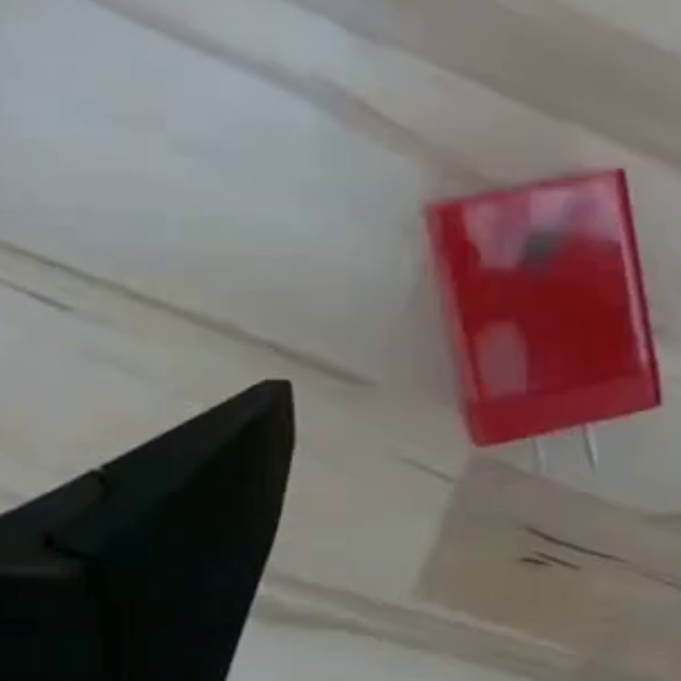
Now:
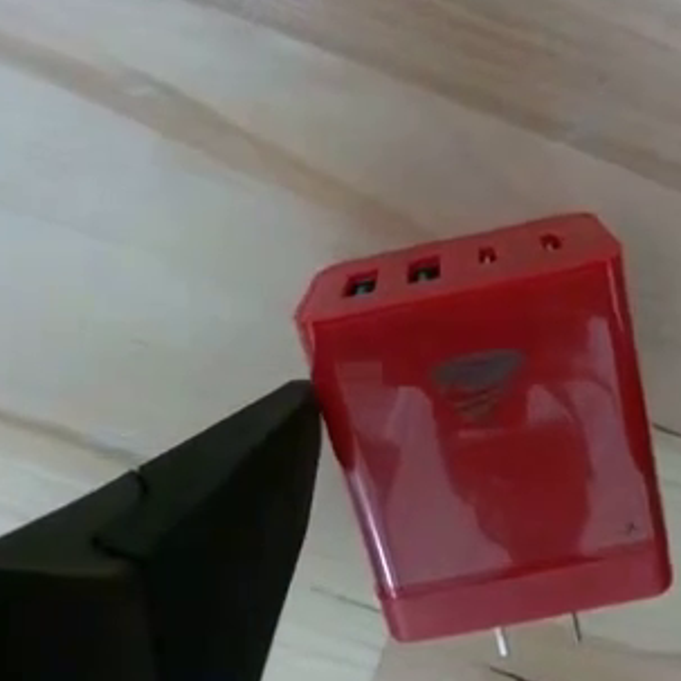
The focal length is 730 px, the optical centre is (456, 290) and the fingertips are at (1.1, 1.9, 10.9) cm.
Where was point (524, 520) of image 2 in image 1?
[569, 348]
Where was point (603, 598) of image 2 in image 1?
[615, 411]
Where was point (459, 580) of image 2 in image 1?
[520, 395]
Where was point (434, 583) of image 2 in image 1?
[503, 397]
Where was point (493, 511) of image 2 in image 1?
[549, 340]
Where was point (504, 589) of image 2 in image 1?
[550, 402]
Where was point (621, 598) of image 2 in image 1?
[627, 411]
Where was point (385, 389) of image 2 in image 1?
[477, 251]
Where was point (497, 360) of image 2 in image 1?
[550, 227]
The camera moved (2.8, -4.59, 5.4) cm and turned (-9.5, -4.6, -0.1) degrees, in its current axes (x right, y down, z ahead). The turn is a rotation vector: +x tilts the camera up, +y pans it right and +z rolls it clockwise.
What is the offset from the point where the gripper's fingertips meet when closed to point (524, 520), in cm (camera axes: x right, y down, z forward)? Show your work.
Same point in image 1: (569, 348)
Lens distortion: small
Corrected for the turn = (569, 348) rotated by (9.5, 4.6, 0.1) degrees = (630, 227)
Disparity in y = 227 - 520 = -293 px
Pixels from centre = 227 - 290 = -63 px
Depth = (focal length · move down - pixels from centre · move ahead) / disparity = (730 · (-4.59) - (-63) · 5.4) / (-293) = (-3350.7 - (-340.2)) / (-293) = -3010.5 / (-293) = 10.3 cm
Right of the camera = (x - centre x) · depth / focal length = (524 - 456) · 10.3 / 730 = 1.0 cm
Down from the camera = (y - centre y) · depth / focal length = (520 - 290) · 10.3 / 730 = 3.2 cm
From the fingertips = (right, down, depth) - fingertips = (1.0, 3.2, 10.3) - (1.1, 1.9, 10.9) = (-0.1, 1.3, -0.6) cm
Is that point where the fingertips would close? maybe
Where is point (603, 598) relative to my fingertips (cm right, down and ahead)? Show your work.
Same point in image 1: (615, 411)
Lens distortion: small
Corrected for the turn = (615, 411) rotated by (9.5, 4.6, 0.1) degrees = (675, 290)
Disparity in y = 290 - 598 = -308 px
Pixels from centre = 290 - 290 = 0 px
Depth = (focal length · move down - pixels from centre · move ahead) / disparity = (730 · (-4.59) - 0 · 5.4) / (-308) = (-3350.7 - 0) / (-308) = -3350.7 / (-308) = 10.9 cm
Right of the camera = (x - centre x) · depth / focal length = (603 - 456) · 10.9 / 730 = 2.2 cm
Down from the camera = (y - centre y) · depth / focal length = (598 - 290) · 10.9 / 730 = 4.6 cm
From the fingertips = (right, down, depth) - fingertips = (2.2, 4.6, 10.9) - (1.1, 1.9, 10.9) = (1.1, 2.7, 0.0) cm
Is that point where the fingertips would close? no
